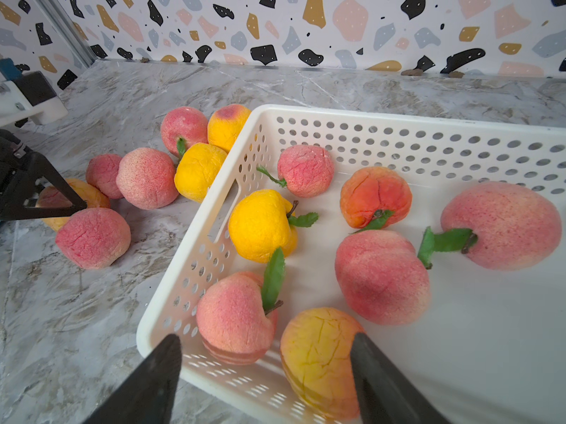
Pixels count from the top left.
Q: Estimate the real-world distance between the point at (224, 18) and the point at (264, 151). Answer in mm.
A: approx. 343 mm
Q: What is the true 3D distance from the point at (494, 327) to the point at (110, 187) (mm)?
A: approx. 438 mm
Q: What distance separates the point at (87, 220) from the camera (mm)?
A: approx. 241 mm
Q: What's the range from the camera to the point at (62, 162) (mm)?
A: approx. 399 mm
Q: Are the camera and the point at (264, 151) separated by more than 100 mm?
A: yes
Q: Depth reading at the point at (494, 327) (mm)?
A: approx. 217 mm
